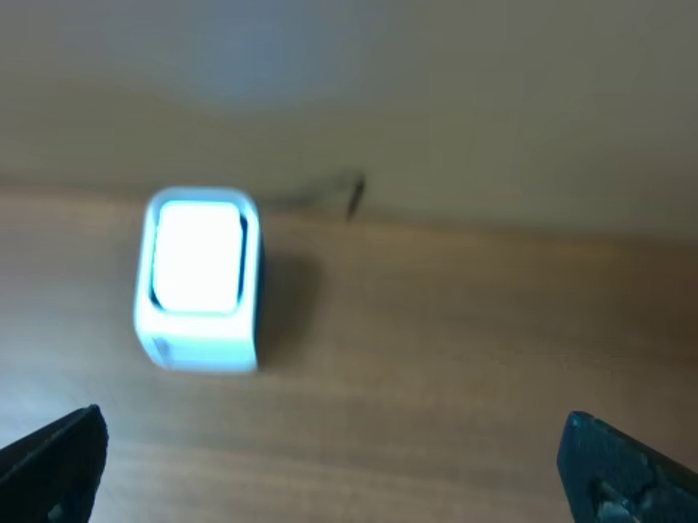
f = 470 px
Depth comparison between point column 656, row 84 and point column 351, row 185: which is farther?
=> point column 351, row 185
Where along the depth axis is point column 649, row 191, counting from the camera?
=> approximately 41.4 cm
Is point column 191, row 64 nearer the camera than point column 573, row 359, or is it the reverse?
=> point column 191, row 64
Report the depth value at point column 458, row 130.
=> approximately 37.4 cm
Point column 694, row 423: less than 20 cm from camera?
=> no
